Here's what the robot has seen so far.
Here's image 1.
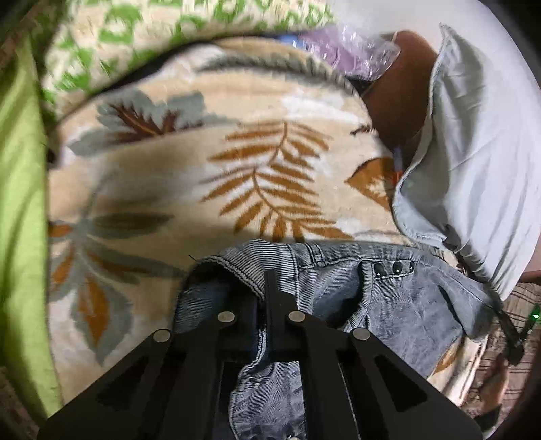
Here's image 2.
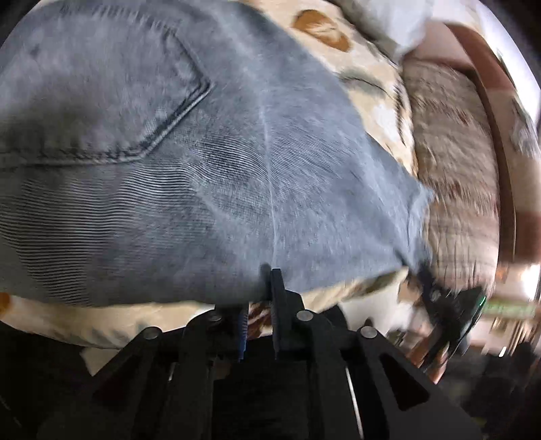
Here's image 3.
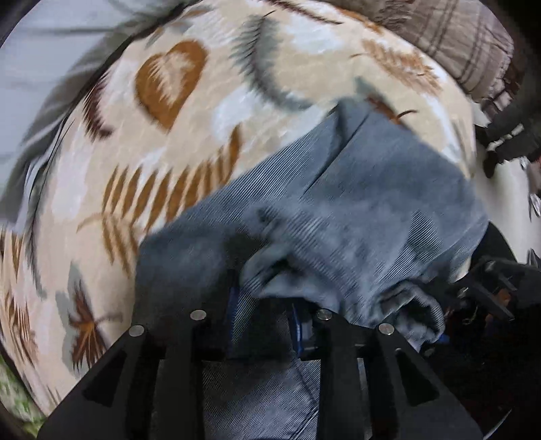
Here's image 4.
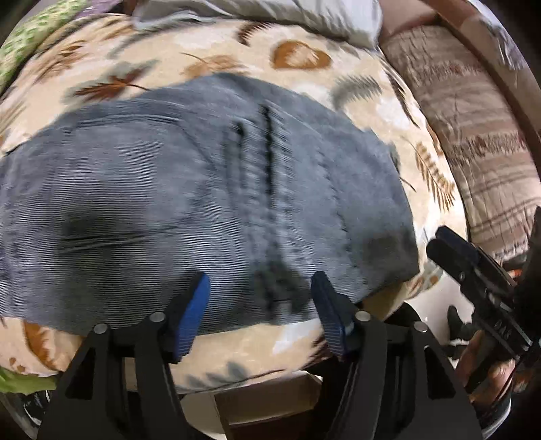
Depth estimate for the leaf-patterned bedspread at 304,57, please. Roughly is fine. ~284 millimeters
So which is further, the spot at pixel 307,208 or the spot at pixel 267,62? the spot at pixel 267,62
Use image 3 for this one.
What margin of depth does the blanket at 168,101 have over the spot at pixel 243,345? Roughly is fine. ~66 millimeters
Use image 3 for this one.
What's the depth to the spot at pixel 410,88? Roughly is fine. ~174 millimeters
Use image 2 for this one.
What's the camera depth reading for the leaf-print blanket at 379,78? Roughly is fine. ~305 millimeters
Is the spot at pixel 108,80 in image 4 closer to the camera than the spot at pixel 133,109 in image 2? no
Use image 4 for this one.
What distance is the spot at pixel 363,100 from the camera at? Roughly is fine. ~285 millimeters
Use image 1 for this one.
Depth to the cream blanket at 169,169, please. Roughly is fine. ~149 millimeters
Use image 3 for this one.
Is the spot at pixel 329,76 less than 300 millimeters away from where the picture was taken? yes
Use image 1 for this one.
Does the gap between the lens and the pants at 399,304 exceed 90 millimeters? yes
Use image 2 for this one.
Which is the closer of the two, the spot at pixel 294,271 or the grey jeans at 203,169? the grey jeans at 203,169
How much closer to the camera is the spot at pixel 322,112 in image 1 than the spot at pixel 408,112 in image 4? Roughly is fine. 108 millimeters
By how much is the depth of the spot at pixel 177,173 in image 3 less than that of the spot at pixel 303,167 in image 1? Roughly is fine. 32 millimeters
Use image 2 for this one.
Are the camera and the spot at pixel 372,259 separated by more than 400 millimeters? no
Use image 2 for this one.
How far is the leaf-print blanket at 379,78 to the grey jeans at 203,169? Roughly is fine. ~438 millimeters
